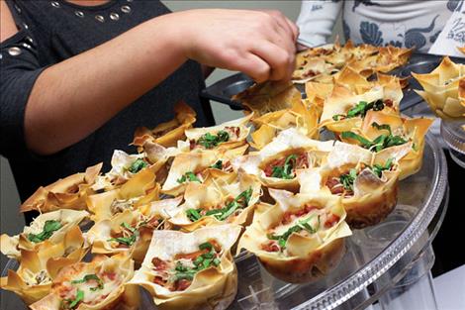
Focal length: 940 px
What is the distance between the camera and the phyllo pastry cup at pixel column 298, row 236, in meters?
about 0.691 m
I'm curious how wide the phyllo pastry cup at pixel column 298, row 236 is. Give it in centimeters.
about 8.5 cm
